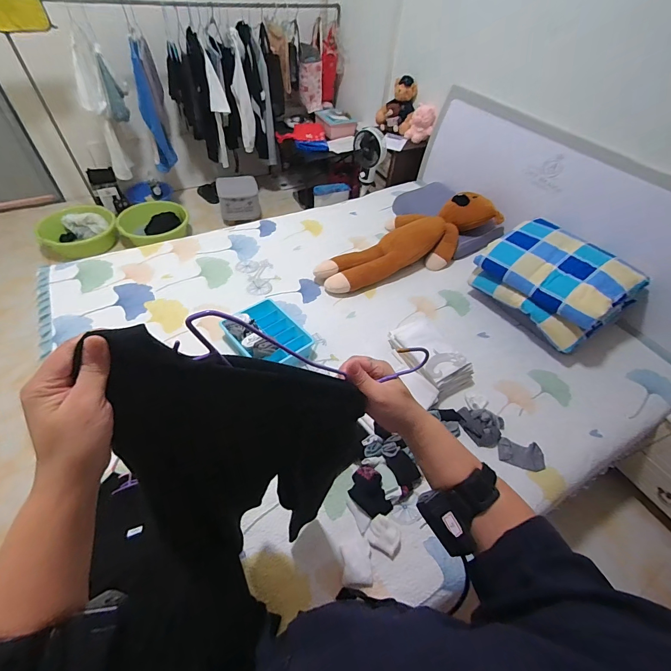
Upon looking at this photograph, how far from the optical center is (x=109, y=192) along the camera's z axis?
2.330m

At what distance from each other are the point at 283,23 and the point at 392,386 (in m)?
2.752

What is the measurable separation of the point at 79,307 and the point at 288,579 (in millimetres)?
1236

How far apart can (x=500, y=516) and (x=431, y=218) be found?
160.7 centimetres

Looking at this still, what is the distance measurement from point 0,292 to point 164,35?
5.803 ft

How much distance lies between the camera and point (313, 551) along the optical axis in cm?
89.0

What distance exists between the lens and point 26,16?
1649 mm

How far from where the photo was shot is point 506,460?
42.33 inches

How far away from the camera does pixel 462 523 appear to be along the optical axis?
0.373m

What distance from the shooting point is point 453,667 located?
0.235m

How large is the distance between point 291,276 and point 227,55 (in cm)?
163.8

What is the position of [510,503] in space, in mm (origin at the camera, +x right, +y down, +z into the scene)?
(199, 191, 385)

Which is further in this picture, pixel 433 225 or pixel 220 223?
pixel 220 223

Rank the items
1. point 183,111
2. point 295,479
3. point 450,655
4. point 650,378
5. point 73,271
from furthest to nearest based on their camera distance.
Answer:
point 183,111
point 73,271
point 650,378
point 295,479
point 450,655

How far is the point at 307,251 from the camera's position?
170.5cm

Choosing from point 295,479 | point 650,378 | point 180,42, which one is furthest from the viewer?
point 180,42

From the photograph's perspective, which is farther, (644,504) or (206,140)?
(206,140)

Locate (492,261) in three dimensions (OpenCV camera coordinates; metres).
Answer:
(0.640, -0.302, 1.377)

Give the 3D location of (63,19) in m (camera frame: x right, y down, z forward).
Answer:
(-1.420, -1.651, 1.766)

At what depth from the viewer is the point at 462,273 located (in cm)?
164.3

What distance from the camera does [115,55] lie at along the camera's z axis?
1.945 m

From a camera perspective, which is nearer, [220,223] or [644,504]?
[644,504]

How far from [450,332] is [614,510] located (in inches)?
43.32
